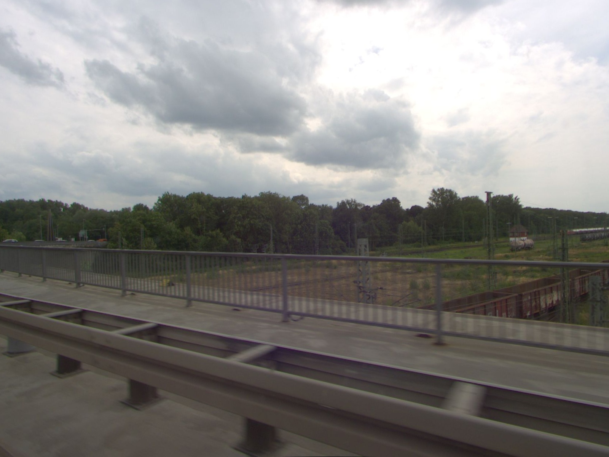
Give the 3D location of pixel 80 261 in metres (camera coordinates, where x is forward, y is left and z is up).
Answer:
(10.01, 5.76, -0.82)

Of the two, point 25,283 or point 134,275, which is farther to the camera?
point 25,283

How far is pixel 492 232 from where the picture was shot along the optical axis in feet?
169

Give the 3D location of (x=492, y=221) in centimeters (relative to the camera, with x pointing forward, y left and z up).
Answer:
(5180, -2686, 92)

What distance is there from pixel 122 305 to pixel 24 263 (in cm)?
823

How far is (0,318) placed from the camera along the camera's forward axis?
4.32 meters

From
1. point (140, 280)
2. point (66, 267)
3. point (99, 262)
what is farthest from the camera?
point (66, 267)

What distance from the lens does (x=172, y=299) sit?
778 centimetres

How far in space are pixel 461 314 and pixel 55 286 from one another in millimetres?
26909

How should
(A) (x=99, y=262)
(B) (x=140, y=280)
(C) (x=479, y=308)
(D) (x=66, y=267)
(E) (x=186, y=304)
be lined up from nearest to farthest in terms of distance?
(E) (x=186, y=304), (B) (x=140, y=280), (A) (x=99, y=262), (D) (x=66, y=267), (C) (x=479, y=308)

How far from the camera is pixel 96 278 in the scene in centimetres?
966

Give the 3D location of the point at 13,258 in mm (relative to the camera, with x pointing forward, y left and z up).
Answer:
(13975, 10327, -1016)

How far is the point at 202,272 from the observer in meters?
7.00

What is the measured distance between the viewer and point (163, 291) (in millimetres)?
8768

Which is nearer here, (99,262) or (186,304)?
(186,304)

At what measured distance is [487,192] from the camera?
5129 cm

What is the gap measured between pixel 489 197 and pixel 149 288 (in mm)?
52602

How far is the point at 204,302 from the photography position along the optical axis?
23.9ft

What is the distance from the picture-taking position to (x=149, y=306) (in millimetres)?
7071

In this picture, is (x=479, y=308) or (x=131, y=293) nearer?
(x=131, y=293)

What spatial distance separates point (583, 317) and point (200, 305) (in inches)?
1525

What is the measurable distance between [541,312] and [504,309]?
820cm

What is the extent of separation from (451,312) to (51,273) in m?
25.3
